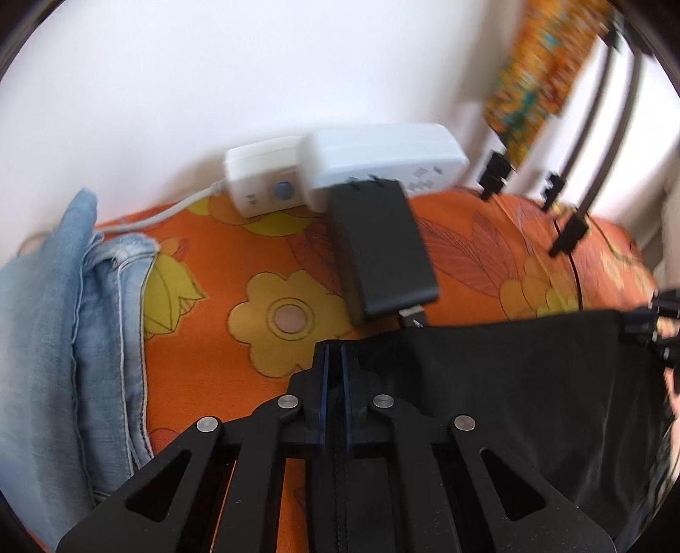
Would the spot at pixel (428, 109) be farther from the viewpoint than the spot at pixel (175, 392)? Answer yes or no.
yes
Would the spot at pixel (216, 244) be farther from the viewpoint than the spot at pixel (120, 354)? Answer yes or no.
yes
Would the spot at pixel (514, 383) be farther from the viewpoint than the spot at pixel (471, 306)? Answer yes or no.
no
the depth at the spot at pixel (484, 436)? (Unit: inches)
2.2 inches
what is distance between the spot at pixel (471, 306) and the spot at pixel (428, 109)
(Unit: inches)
5.9 inches
